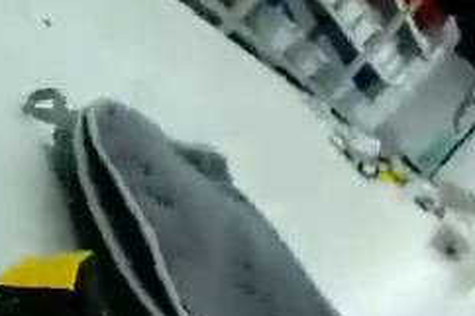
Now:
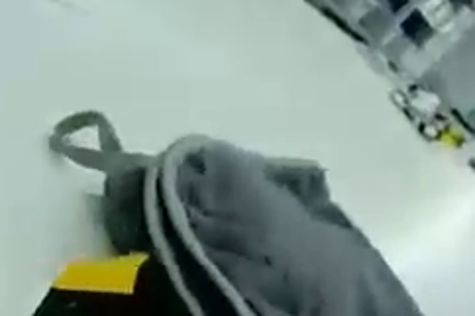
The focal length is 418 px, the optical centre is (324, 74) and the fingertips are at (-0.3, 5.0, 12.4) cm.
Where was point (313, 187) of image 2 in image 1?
[214, 168]
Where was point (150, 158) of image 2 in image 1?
[80, 110]
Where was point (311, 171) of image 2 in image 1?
[213, 156]
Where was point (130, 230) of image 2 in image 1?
[68, 187]
